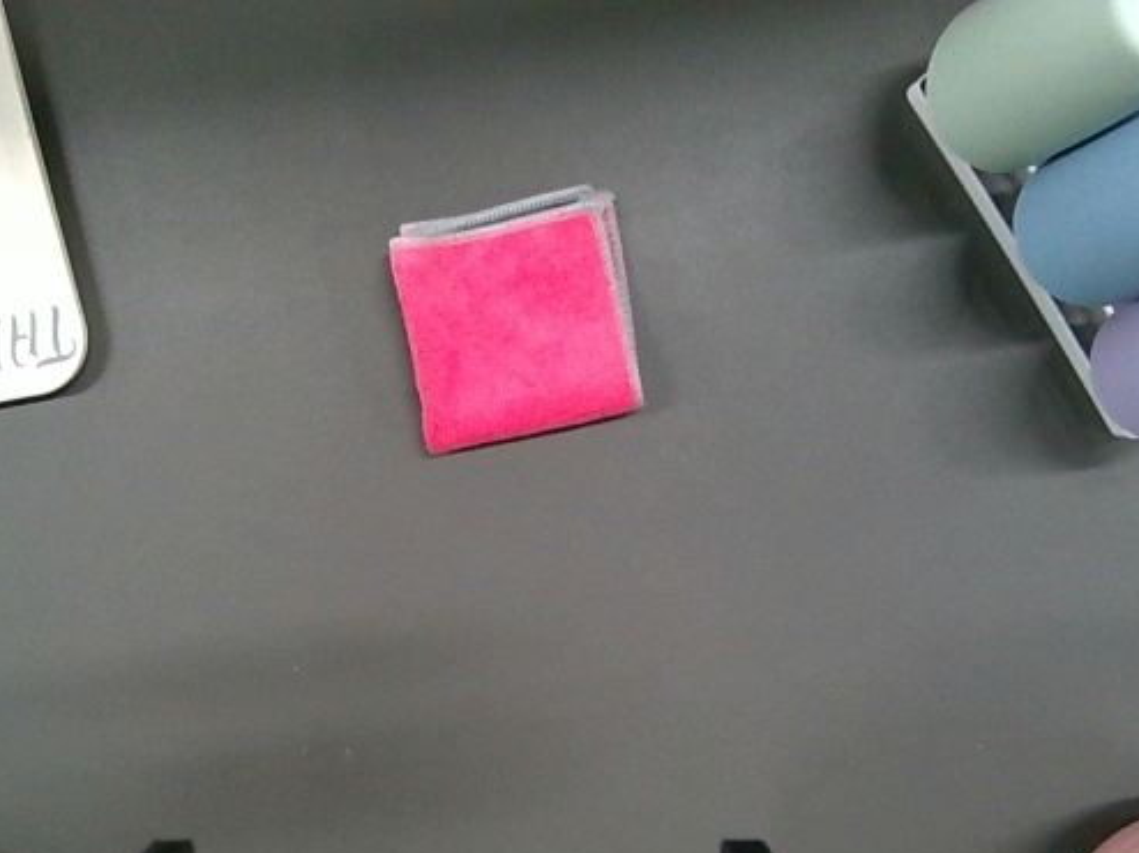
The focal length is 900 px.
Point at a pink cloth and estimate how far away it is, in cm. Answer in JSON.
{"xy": [517, 312], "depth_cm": 47.0}
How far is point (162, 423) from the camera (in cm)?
51.1
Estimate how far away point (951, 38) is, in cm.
39.1
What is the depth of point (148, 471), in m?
0.518
